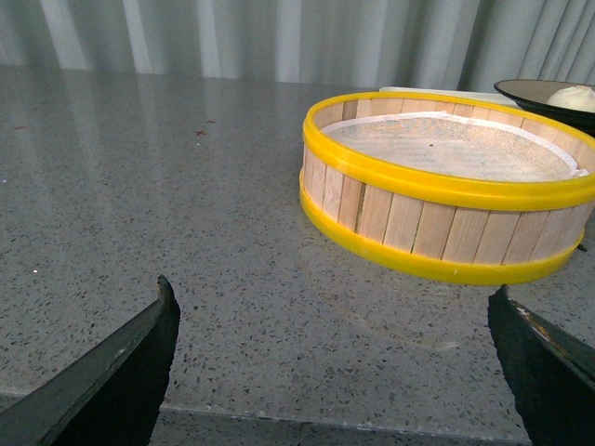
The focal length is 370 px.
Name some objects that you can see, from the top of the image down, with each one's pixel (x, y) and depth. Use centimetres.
white round food: [577, 98], 39.1 cm
round wooden tray: [433, 226], 21.3 cm

